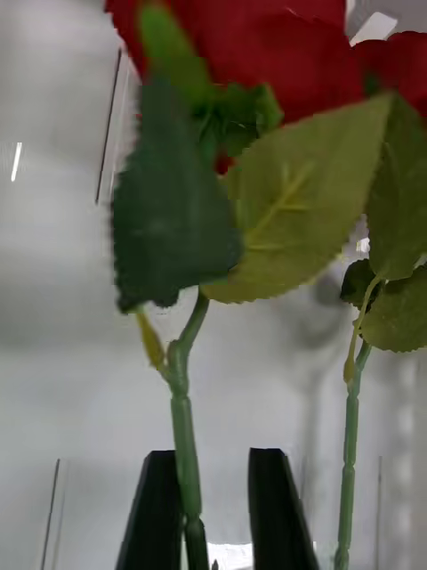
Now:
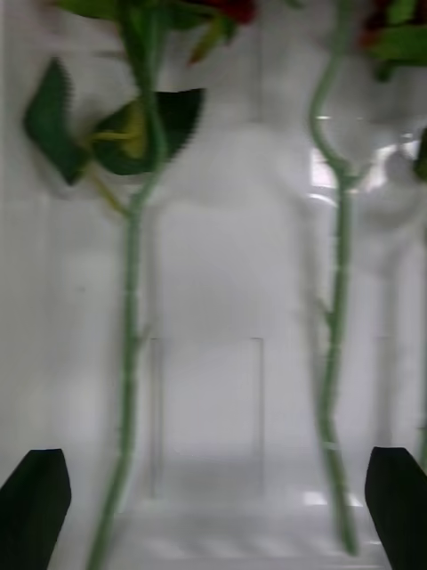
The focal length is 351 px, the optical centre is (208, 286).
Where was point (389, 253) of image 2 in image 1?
[310, 370]
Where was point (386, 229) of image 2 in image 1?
[310, 347]
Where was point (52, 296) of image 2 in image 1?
out of view
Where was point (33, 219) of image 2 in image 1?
out of view
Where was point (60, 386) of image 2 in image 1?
out of view
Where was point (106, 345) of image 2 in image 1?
out of view
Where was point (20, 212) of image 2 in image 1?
out of view
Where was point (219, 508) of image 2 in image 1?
out of view
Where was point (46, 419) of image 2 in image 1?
out of view
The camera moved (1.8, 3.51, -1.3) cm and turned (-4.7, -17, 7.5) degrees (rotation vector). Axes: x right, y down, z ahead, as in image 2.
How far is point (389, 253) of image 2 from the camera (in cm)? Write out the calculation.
In image 1: (310, 370)
Lens distortion: small
Without the rotation = (310, 370) rotated by (4.7, 17, -7.5) degrees = (445, 327)
Disparity in y = 327 - 253 = 74 px
Pixels from centre = 327 - 286 = 41 px
Depth = (focal length * move down - pixels from centre * move ahead) / disparity = (351 * 3.51 - 41 * (-1.3)) / 74 = (1232.01 - (-53.3)) / 74 = 1285.31 / 74 = 17.4 cm
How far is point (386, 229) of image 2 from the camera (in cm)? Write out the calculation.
In image 1: (310, 347)
Lens distortion: small
Without the rotation = (310, 347) rotated by (4.7, 17, -7.5) degrees = (442, 301)
Disparity in y = 301 - 229 = 72 px
Pixels from centre = 301 - 286 = 15 px
Depth = (focal length * move down - pixels from centre * move ahead) / disparity = (351 * 3.51 - 15 * (-1.3)) / 72 = (1232.01 - (-19.5)) / 72 = 1251.51 / 72 = 17.4 cm
